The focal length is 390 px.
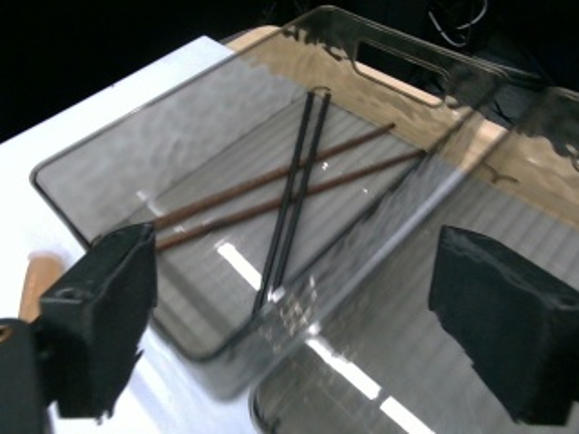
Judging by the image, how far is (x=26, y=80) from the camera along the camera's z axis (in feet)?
1.280

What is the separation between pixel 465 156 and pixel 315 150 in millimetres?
112

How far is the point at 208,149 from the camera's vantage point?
0.311 meters

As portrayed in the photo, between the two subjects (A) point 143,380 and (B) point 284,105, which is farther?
(B) point 284,105

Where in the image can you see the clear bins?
(170, 172)

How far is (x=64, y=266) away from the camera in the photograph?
25.8 centimetres

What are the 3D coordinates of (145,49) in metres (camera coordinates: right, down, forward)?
(-0.197, -0.229, 0.520)

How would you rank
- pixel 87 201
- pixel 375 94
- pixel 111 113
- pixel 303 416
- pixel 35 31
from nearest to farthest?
pixel 303 416
pixel 87 201
pixel 375 94
pixel 111 113
pixel 35 31

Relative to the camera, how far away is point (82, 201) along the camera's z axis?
9.65 inches

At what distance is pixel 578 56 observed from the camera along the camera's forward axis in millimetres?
1251

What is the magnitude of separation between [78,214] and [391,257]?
0.677ft

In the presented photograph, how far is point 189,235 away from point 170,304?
4.9 centimetres

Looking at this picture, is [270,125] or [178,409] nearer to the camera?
[178,409]

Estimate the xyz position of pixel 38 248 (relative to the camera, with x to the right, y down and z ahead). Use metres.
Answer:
(-0.181, 0.023, 0.267)

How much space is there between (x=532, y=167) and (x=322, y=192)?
0.475ft

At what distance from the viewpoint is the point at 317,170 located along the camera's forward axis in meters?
0.309

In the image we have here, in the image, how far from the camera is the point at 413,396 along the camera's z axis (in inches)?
8.40

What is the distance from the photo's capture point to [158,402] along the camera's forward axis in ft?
0.686
